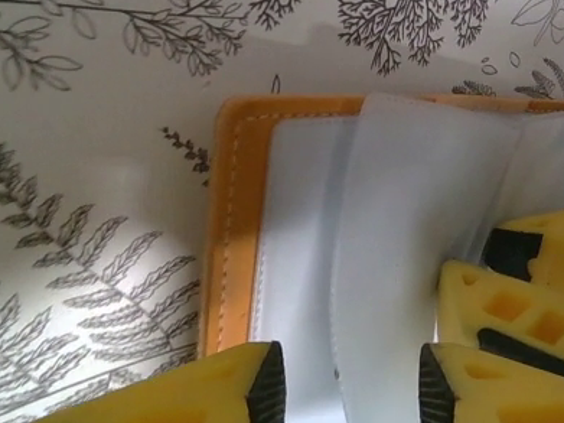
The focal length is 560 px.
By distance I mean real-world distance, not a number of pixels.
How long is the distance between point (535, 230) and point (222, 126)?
0.096m

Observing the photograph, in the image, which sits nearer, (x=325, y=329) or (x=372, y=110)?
(x=372, y=110)

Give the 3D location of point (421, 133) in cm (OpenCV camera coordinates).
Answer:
(3.3, -1.8, 12.7)

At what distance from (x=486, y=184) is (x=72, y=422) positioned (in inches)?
4.48

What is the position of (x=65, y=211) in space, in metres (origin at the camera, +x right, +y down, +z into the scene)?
(-0.039, 0.000, 0.107)

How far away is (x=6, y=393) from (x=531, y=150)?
5.41 inches

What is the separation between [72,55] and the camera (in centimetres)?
9.8

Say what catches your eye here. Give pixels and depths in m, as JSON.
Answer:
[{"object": "thin orange booklet-style card holder", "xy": [230, 234], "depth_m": 0.115}]

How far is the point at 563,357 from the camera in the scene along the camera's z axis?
0.356 feet

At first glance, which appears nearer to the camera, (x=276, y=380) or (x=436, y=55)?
(x=276, y=380)

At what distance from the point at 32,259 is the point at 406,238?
0.081 m

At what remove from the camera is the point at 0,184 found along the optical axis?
0.100 m

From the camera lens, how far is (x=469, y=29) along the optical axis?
137 millimetres

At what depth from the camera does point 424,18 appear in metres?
0.130

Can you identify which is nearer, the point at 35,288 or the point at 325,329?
the point at 35,288

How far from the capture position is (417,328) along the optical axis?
5.93 inches

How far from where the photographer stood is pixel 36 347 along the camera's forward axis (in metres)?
0.114

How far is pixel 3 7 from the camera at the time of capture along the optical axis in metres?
0.091
